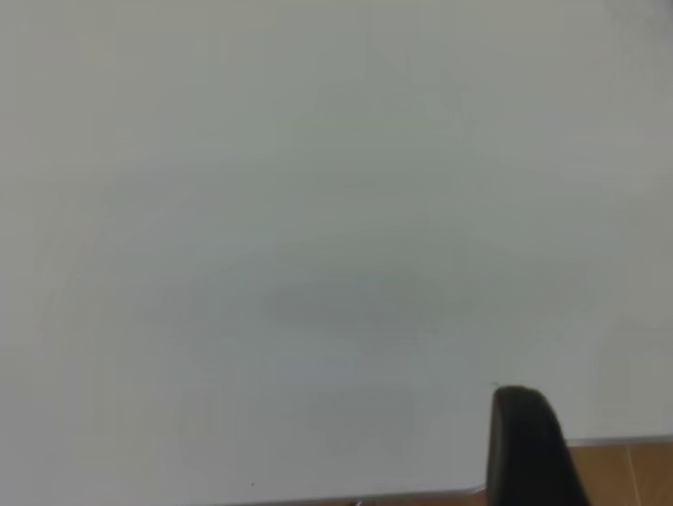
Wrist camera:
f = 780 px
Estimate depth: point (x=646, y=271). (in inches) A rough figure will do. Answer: 18
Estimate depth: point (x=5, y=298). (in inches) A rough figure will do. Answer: 18
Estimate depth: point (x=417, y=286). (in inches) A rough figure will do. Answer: 18
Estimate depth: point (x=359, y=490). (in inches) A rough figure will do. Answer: 16
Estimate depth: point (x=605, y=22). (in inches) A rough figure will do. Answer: 21
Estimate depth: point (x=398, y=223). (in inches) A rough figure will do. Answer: 19
